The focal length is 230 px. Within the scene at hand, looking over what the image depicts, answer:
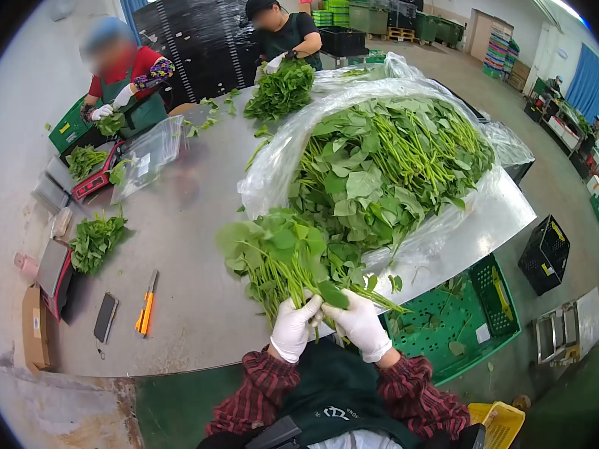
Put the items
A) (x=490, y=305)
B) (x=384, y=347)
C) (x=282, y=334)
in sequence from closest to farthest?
(x=384, y=347) → (x=282, y=334) → (x=490, y=305)

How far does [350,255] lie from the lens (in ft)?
1.722

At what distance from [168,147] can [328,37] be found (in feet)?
7.395

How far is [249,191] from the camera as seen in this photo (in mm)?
601

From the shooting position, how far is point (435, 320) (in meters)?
0.817

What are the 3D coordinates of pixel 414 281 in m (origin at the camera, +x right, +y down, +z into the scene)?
(0.289, 0.140, 0.515)

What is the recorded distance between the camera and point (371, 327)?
0.296m

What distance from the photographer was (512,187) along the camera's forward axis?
63.6cm

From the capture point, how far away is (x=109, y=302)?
53.0 centimetres

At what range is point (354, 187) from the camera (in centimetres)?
45.8

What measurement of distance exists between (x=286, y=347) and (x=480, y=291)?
1.052 m

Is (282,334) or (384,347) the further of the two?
(282,334)

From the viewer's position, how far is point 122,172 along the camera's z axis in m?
0.939

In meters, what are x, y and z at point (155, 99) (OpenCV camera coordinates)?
(-0.869, -0.764, 1.035)

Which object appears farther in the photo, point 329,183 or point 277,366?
point 329,183

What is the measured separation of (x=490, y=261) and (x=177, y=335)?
4.015 ft

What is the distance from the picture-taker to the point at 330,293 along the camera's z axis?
12.99 inches

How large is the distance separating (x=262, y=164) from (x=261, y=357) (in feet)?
1.569

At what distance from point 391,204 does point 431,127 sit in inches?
9.73

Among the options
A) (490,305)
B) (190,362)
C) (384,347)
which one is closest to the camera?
(384,347)

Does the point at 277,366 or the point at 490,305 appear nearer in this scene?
the point at 277,366

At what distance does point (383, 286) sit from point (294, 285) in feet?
0.892

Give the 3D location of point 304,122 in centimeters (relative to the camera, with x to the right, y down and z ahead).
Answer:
(1.2, -25.3, 53.1)
